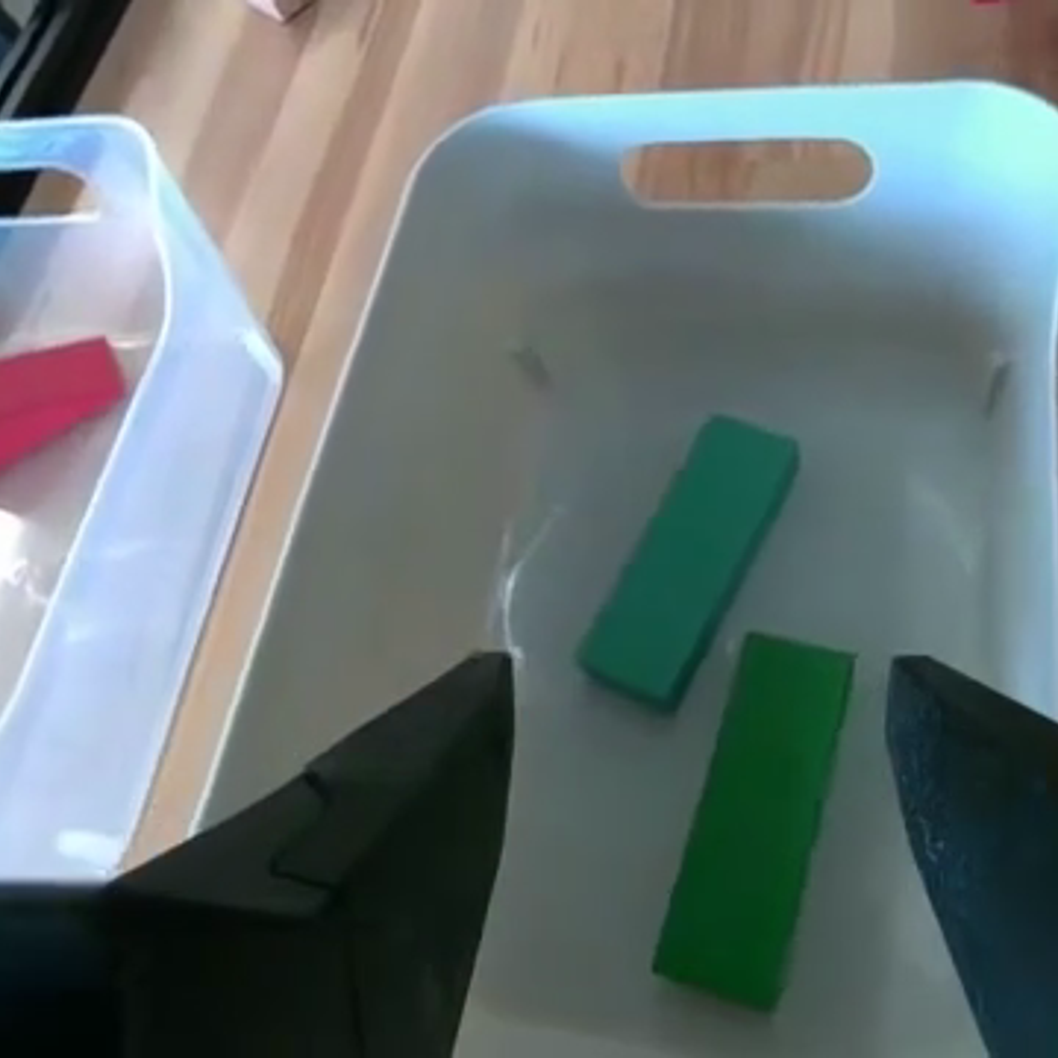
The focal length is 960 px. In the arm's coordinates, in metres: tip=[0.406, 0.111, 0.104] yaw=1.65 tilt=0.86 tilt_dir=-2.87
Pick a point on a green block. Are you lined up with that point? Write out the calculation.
Green block: at (724, 944)
Where the gripper would land if lowered vertically: (784, 855)
Error right in the image ~ -0.013 m
Error up in the image ~ -0.017 m
Image right, in the arm's axes = (cos(yaw), sin(yaw)) = (cos(1.65), sin(1.65)) = (-0.079, 0.997)
Image up, in the arm's axes = (-sin(yaw), cos(yaw)) = (-0.997, -0.079)
Move = error right * image right + error up * image up = -0.013 * (-0.079, 0.997) + (-0.017) * (-0.997, -0.079) = (0.018, -0.012) m
Target = tip + move = (0.406, 0.111) + (0.018, -0.012) = (0.424, 0.099) m
Length of the move = sqrt(0.018**2 + (-0.012)**2) = 0.022 m
Lined up (within 0.02 m)? 0.022 >= 0.02, so no
